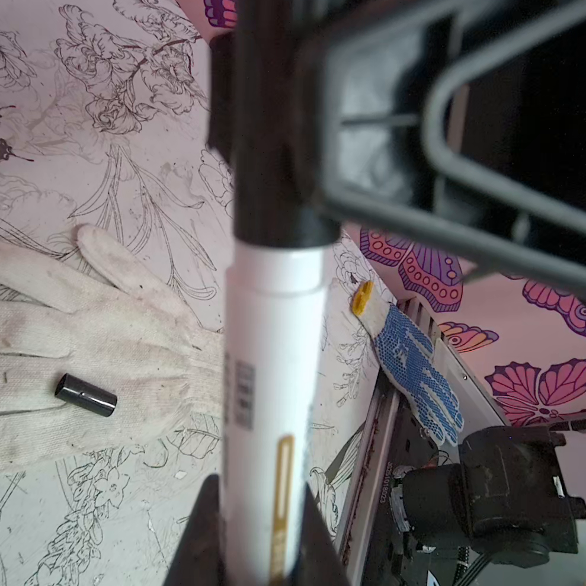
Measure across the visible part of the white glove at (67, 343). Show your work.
True span ≈ 11.7 cm
Edges: (49, 258), (90, 450)
Apparent span = √((90 − 49)² + (450 − 258)²) = 196 px
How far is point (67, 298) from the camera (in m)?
0.264
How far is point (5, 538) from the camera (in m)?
0.199
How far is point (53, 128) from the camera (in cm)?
31.7
